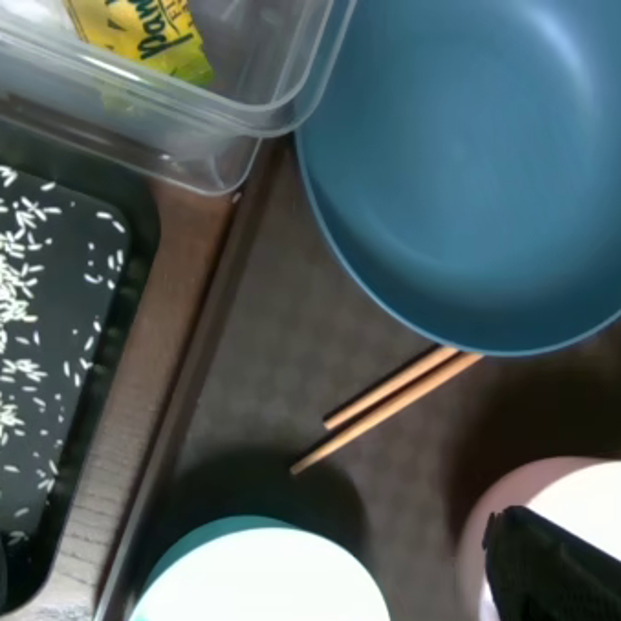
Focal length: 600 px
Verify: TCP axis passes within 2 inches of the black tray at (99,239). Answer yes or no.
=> No.
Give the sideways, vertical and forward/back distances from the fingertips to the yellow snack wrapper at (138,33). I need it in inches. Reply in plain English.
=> The displacement from the fingertips to the yellow snack wrapper at (138,33) in the end-effector frame is 1.6 inches left, 2.9 inches up and 7.8 inches forward.
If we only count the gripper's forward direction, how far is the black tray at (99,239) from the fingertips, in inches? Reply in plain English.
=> The approach-axis offset between the TCP and the black tray at (99,239) is 7.6 inches.
